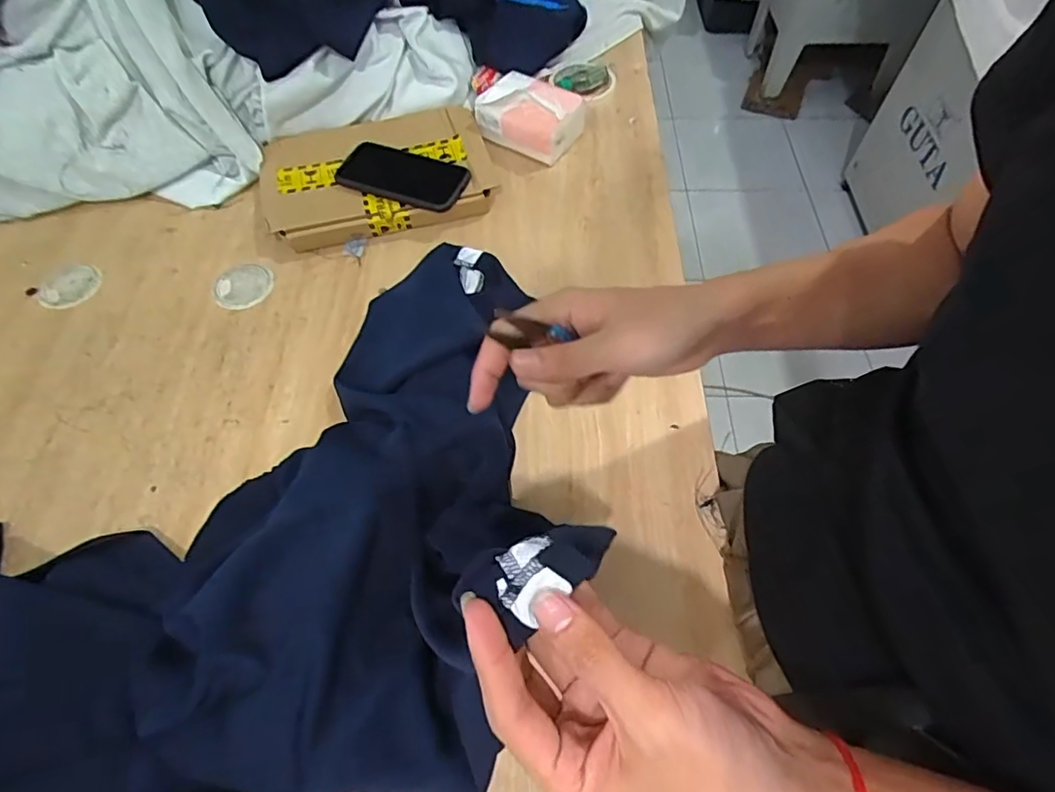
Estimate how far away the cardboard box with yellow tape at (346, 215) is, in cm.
69.8
